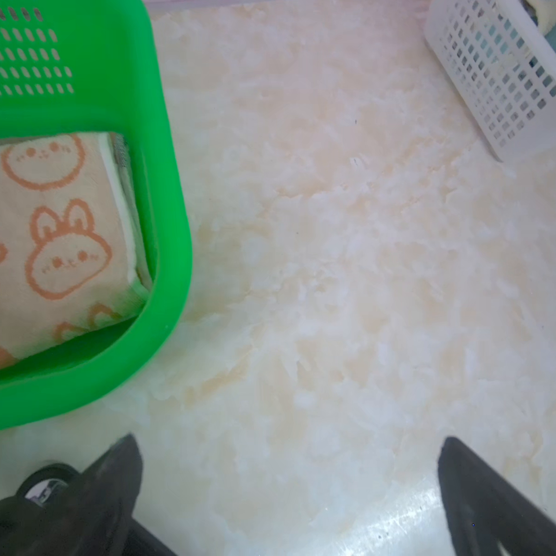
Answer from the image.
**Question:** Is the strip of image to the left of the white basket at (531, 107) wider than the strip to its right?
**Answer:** yes

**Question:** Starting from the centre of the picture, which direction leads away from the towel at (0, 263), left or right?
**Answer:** right

